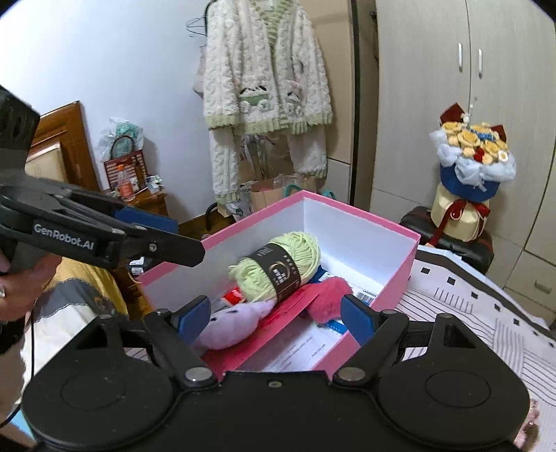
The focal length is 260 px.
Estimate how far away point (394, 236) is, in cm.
32.4
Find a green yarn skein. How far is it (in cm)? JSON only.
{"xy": [278, 267], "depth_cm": 32.8}
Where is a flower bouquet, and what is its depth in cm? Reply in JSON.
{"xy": [472, 163], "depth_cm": 49.3}
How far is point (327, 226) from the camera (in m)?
0.416
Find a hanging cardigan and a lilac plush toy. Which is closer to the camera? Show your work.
Hanging cardigan: pixel (267, 87), depth ≈ 87.9 cm
Lilac plush toy: pixel (232, 323), depth ≈ 26.9 cm
Comparison: 26.9 < 87.9
Closer to the camera: lilac plush toy
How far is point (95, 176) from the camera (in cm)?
117.1
